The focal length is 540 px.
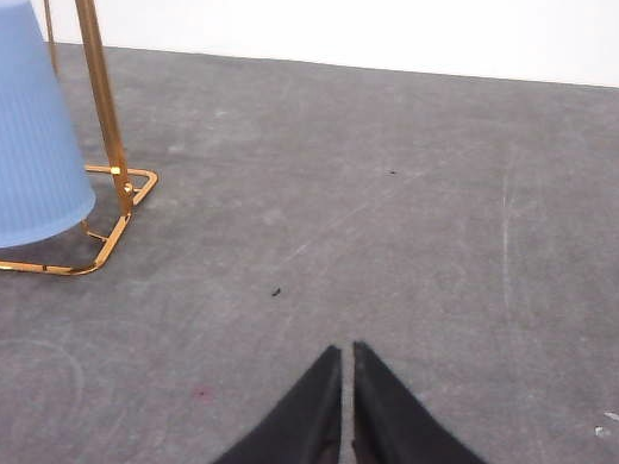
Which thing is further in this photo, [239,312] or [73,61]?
[73,61]

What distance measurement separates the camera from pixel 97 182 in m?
0.414

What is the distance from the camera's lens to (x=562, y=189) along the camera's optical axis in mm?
429

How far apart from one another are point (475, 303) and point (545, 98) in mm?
410

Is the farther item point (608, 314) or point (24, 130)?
point (608, 314)

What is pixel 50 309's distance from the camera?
0.298m

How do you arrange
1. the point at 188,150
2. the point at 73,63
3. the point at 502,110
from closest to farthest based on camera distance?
1. the point at 188,150
2. the point at 502,110
3. the point at 73,63

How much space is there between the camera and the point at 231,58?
27.06 inches

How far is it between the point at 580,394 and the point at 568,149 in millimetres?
310

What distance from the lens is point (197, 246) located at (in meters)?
0.349

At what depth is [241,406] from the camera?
0.248 metres

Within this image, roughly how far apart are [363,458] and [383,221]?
0.291m

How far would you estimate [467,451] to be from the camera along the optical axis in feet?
0.255

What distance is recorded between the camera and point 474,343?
0.928 feet

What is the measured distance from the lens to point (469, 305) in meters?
0.308

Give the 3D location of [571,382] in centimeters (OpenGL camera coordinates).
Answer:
(13.1, -7.5, -26.1)

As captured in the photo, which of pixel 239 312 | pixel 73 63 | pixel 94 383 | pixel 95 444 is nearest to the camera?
pixel 95 444

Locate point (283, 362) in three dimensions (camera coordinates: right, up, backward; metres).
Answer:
(-0.013, -0.065, -0.270)

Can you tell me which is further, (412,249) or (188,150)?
(188,150)

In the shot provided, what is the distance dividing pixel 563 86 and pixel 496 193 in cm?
32.6

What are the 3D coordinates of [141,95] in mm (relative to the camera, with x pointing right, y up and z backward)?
(-172, 140, -568)

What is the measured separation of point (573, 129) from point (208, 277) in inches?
16.46

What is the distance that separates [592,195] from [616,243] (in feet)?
0.227
